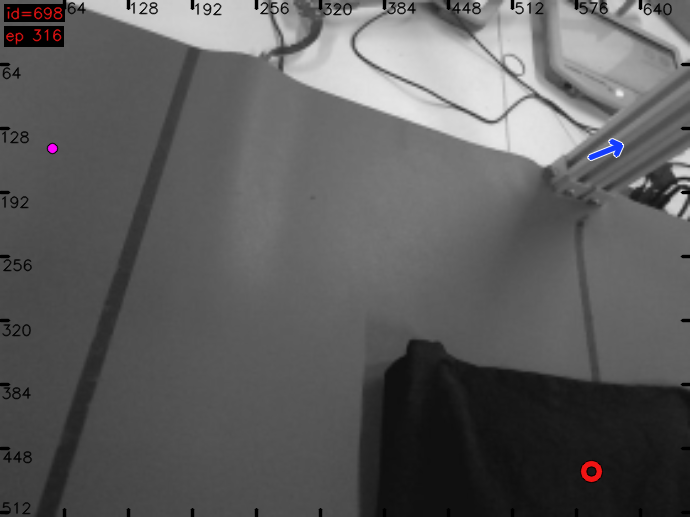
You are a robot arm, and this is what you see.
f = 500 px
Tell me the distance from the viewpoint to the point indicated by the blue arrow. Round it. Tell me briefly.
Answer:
Depth: 45 cm.
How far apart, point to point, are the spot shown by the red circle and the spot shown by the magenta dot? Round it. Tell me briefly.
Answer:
Around 48 cm, point to point.
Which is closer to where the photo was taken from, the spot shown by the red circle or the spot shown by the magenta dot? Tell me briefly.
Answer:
That would be the spot shown by the magenta dot.
